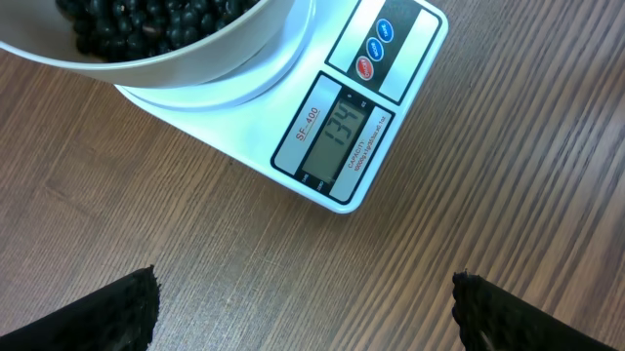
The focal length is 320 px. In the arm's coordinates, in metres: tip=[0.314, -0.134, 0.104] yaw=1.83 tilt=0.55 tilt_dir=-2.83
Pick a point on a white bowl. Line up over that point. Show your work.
White bowl: at (37, 37)
Where the gripper would land: (317, 243)
Gap right in the picture ≈ -0.130 m
Gap up in the picture ≈ 0.103 m
Picture right, in the arm's axes = (cos(yaw), sin(yaw)) = (cos(1.83), sin(1.83)) = (-0.256, 0.967)
Picture up, in the arm's axes = (-sin(yaw), cos(yaw)) = (-0.967, -0.256)
Move = gap right * picture right + gap up * picture up = -0.130 * (-0.256, 0.967) + 0.103 * (-0.967, -0.256) = (-0.066, -0.152) m
Goal = tip + move = (0.314, -0.134) + (-0.066, -0.152) = (0.248, -0.286) m
Length of the move = sqrt((-0.066)^2 + (-0.152)^2) = 0.166 m
Lined up before the move (within 0.02 m)? 0.166 >= 0.02, so no
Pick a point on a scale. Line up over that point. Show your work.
Scale: at (303, 112)
Where the gripper would land: (317, 243)
Gap right in the picture ≈ -0.009 m
Gap up in the picture ≈ 0.083 m
Picture right, in the arm's axes = (cos(yaw), sin(yaw)) = (cos(1.83), sin(1.83)) = (-0.256, 0.967)
Picture up, in the arm's axes = (-sin(yaw), cos(yaw)) = (-0.967, -0.256)
Move = gap right * picture right + gap up * picture up = -0.009 * (-0.256, 0.967) + 0.083 * (-0.967, -0.256) = (-0.078, -0.030) m
Goal = tip + move = (0.314, -0.134) + (-0.078, -0.030) = (0.236, -0.164) m
Length of the move = sqrt((-0.078)^2 + (-0.030)^2) = 0.084 m
Lined up before the move (within 0.02 m)? 0.084 >= 0.02, so no
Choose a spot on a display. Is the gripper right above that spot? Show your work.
Display: at (339, 132)
Where the gripper would land: (317, 243)
Gap right in the picture ≈ 0.014 m
Gap up in the picture ≈ 0.072 m
Picture right, in the arm's axes = (cos(yaw), sin(yaw)) = (cos(1.83), sin(1.83)) = (-0.256, 0.967)
Picture up, in the arm's axes = (-sin(yaw), cos(yaw)) = (-0.967, -0.256)
Move = gap right * picture right + gap up * picture up = 0.014 * (-0.256, 0.967) + 0.072 * (-0.967, -0.256) = (-0.073, -0.005) m
Goal = tip + move = (0.314, -0.134) + (-0.073, -0.005) = (0.241, -0.139) m
Length of the move = sqrt((-0.073)^2 + (-0.005)^2) = 0.073 m
Lined up (within 0.02 m)? 0.073 >= 0.02, so no
